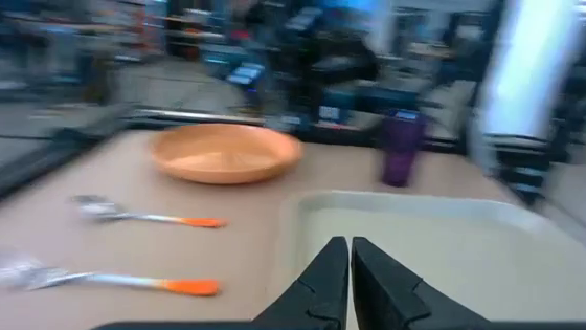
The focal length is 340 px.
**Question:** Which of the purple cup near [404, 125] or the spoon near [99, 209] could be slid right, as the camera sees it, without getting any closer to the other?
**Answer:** The purple cup.

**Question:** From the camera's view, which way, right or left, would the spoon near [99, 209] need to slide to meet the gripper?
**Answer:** Right.

